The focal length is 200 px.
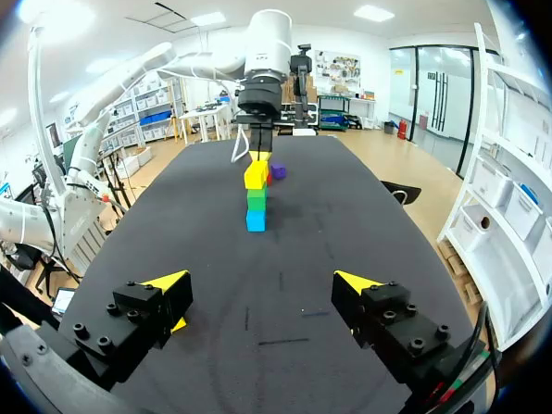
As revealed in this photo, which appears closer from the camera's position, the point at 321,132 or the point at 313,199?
the point at 313,199

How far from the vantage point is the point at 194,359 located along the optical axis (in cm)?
16.1

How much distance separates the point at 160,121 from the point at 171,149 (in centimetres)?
121.0

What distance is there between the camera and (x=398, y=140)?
3.53 m

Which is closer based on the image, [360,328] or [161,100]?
[360,328]

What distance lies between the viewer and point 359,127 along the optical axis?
160.47 inches

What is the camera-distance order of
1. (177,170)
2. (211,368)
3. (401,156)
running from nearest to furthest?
(211,368), (177,170), (401,156)

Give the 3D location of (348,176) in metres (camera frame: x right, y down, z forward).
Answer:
(0.202, -0.084, 0.514)

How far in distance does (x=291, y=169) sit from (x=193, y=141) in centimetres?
349.5

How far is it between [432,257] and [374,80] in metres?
5.22

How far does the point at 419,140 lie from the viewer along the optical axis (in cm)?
336.0

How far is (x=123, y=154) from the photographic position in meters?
2.71

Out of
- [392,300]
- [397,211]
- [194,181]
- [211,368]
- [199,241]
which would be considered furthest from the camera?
[194,181]

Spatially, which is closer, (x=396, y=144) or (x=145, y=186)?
(x=145, y=186)

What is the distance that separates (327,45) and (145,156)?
4499mm

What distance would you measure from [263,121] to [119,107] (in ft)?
17.80

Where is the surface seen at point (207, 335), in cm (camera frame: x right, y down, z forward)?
(-8.3, 15.8, 19.1)

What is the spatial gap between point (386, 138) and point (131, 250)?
4481mm

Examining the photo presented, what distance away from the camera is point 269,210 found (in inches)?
15.67

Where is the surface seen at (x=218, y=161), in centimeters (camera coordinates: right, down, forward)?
(-19.2, -15.2, 62.2)

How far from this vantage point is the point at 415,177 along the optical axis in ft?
7.00

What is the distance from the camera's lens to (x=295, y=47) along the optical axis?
3.30 metres

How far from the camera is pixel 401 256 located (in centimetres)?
28.2
